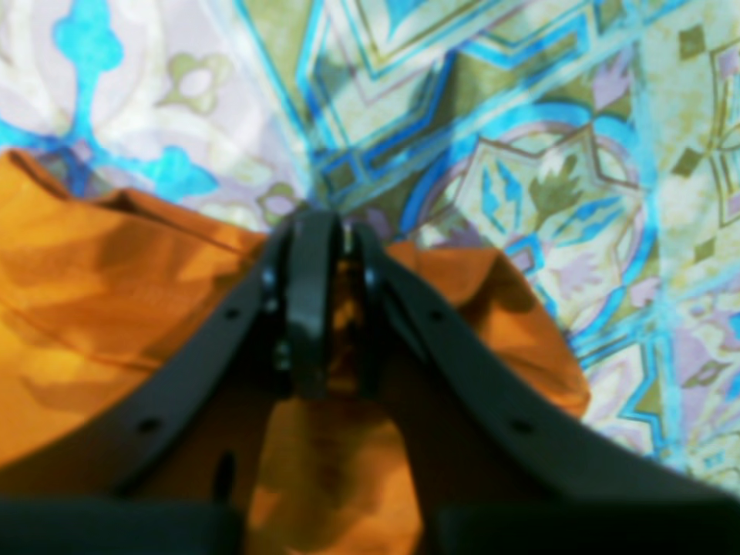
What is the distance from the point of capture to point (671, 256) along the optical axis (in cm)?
15.3

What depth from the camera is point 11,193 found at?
0.09 meters

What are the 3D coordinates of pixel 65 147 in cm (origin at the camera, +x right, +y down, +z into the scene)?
(-7.4, -3.2, 9.6)

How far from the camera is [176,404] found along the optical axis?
0.06 m

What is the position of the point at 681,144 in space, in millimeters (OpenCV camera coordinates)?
(92, -40, 135)

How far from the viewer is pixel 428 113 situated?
0.368 ft

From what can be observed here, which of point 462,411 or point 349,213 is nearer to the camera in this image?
point 462,411

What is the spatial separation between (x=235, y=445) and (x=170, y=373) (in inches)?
0.75

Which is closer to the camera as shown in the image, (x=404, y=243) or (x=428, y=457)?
(x=428, y=457)

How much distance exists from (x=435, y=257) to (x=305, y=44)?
65mm

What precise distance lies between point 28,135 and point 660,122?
169mm

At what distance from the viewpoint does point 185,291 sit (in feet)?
0.35

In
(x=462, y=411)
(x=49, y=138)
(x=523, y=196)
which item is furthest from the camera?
(x=523, y=196)

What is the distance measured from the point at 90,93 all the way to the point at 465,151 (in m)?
0.10

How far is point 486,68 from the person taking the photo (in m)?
0.11

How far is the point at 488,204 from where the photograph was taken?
0.13 metres

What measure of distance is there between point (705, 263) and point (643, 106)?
66 millimetres

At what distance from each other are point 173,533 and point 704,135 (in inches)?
6.56

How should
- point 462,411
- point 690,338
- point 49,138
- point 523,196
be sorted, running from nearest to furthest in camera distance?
point 462,411, point 49,138, point 523,196, point 690,338

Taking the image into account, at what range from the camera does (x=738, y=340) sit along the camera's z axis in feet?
0.59

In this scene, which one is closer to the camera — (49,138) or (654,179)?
(49,138)

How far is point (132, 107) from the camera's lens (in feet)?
0.31

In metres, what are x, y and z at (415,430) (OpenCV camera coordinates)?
(0.009, 0.031, 0.085)
